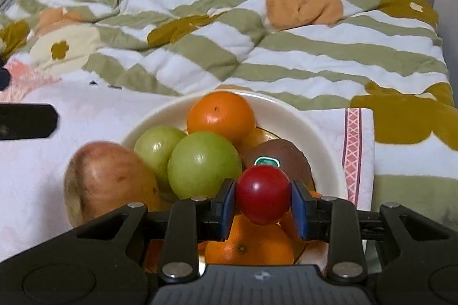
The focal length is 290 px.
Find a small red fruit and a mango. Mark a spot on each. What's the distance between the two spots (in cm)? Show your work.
Small red fruit: at (262, 193), depth ≈ 13.0 cm
Mango: at (107, 178), depth ≈ 14.7 cm
Offset in the image plane ≈ 8.8 cm
Depth offset = 14.7 − 13.0 = 1.7 cm
Distance = √(offset in the image plane² + depth offset²) = √(8.8² + 1.7²) = 9.0 cm
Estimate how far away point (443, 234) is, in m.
0.067
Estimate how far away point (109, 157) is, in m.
0.155
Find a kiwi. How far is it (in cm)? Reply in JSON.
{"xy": [284, 156], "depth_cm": 21.2}
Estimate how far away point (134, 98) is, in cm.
34.3
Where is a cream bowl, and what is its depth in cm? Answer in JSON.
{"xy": [317, 153], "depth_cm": 23.8}
